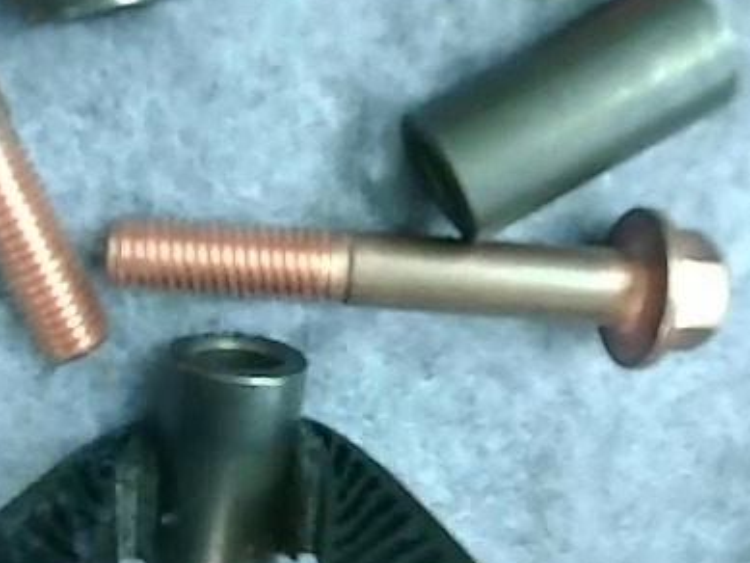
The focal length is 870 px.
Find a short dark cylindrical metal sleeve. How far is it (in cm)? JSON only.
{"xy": [639, 68], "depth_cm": 9.7}
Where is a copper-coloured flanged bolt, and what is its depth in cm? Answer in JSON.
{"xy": [652, 286], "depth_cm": 10.6}
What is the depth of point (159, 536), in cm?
11.1
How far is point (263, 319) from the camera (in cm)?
11.5
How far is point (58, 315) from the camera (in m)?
0.107
